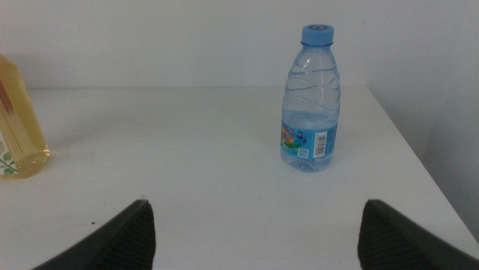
To be in line with the tea bottle at pixel (19, 121), the fingertips should slide 26 cm to the left.
Along the tool axis, the tea bottle at pixel (19, 121) sits beyond the tool tip by 27 cm.
